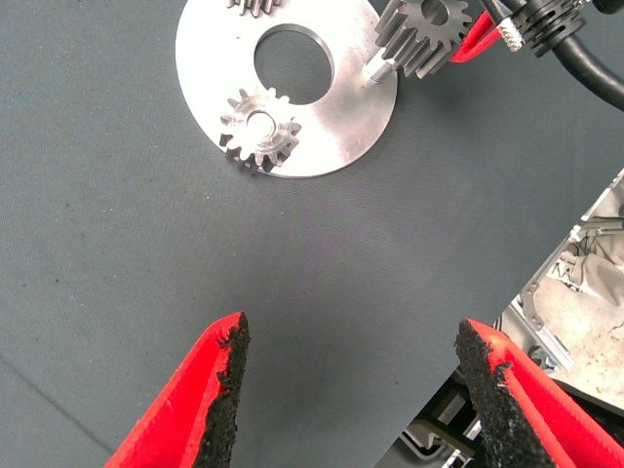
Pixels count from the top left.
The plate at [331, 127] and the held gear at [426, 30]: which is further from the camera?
The plate.
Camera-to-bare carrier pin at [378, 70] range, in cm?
23.8 cm.
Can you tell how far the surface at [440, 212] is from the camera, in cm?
26.2 cm.
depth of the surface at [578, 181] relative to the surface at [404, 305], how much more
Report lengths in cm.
4.5 cm.
